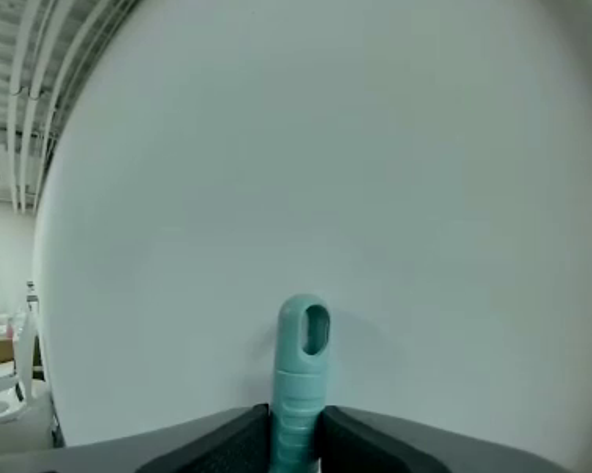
Give the pixel coordinates of a teal grip. Answer "N/A" if you can't see it.
column 297, row 403
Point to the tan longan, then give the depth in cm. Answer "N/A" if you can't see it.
N/A
